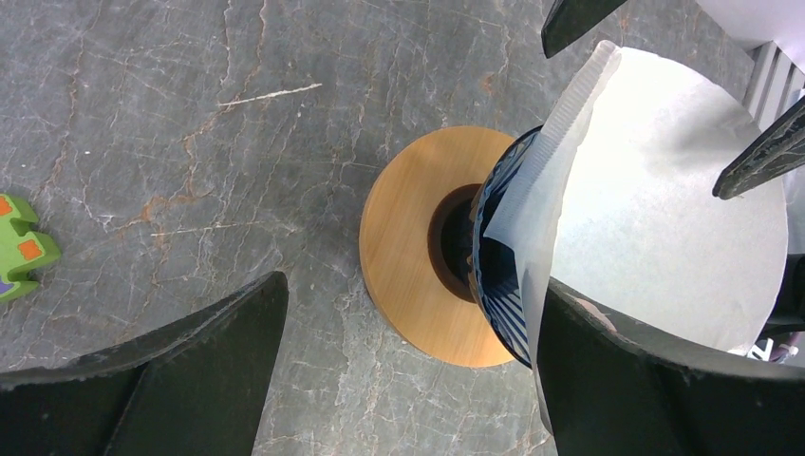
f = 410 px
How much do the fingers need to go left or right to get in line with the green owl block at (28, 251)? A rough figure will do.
left by 19 cm
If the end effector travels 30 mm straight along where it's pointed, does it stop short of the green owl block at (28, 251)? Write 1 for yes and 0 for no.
1
